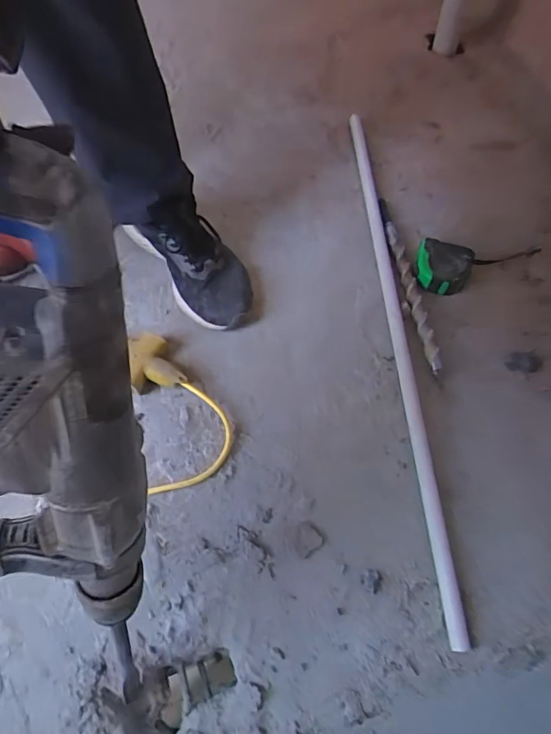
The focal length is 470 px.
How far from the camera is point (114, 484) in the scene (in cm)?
30.6

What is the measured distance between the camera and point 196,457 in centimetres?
61.6

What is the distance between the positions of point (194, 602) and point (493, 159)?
2.936ft

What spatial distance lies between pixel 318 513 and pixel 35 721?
0.385 m

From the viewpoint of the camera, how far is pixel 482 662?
501mm

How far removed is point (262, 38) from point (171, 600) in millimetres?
1164

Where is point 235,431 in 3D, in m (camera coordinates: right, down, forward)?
(-0.054, 0.087, 0.631)

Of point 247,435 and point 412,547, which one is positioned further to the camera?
point 247,435

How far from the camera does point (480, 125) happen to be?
3.079 ft

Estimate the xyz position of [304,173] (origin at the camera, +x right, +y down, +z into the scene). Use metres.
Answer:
(0.051, -0.348, 0.843)

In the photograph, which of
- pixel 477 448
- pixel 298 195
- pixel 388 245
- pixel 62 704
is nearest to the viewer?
pixel 62 704

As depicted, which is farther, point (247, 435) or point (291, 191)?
point (291, 191)

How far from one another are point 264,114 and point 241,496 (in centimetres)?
75.2

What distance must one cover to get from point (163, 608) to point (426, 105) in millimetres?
1087

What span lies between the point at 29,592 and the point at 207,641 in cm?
22.0

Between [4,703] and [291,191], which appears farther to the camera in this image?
[291,191]

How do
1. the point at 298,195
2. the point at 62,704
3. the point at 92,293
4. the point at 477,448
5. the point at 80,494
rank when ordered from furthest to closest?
the point at 477,448 → the point at 298,195 → the point at 62,704 → the point at 80,494 → the point at 92,293

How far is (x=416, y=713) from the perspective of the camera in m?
0.487

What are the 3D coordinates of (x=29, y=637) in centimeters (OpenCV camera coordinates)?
(-28.1, 30.9, 52.9)

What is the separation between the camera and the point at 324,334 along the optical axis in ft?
2.403

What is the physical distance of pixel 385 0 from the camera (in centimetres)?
112.8

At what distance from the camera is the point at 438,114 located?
101.2cm

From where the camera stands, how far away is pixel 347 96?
0.966 m
